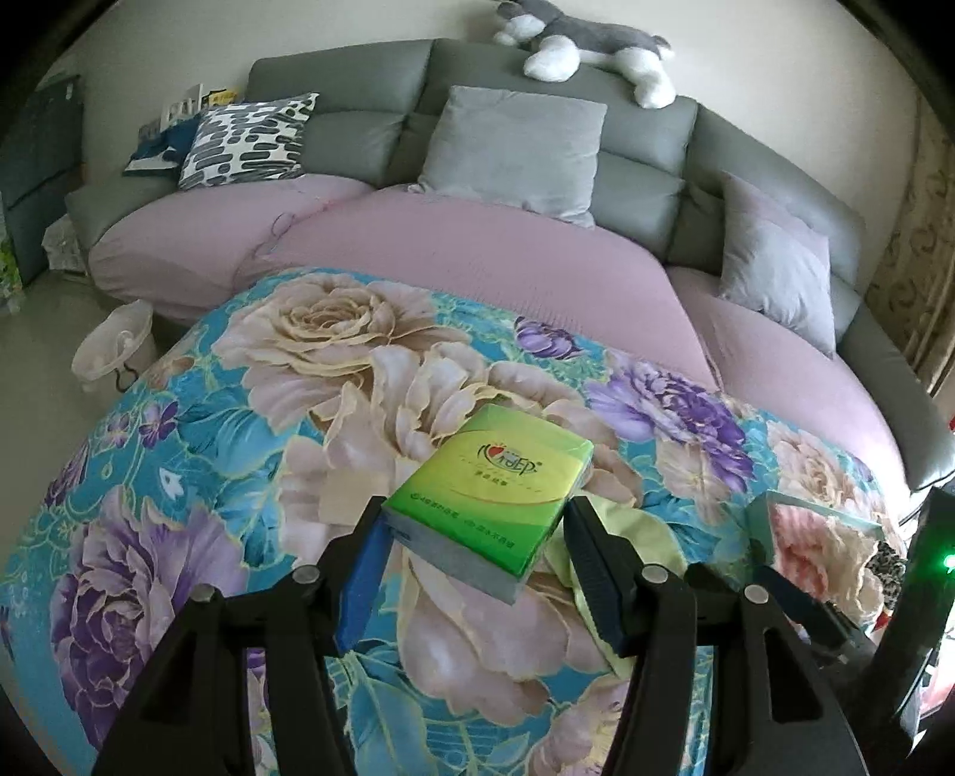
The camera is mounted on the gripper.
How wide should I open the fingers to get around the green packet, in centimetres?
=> About 4.3 centimeters
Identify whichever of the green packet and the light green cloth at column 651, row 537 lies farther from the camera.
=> The light green cloth
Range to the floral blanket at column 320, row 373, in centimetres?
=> About 28.2 centimeters
